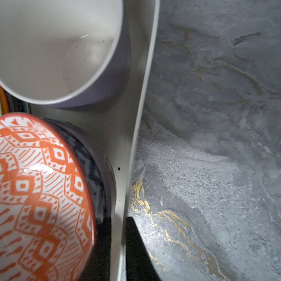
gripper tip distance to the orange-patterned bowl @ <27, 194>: 8.8 cm
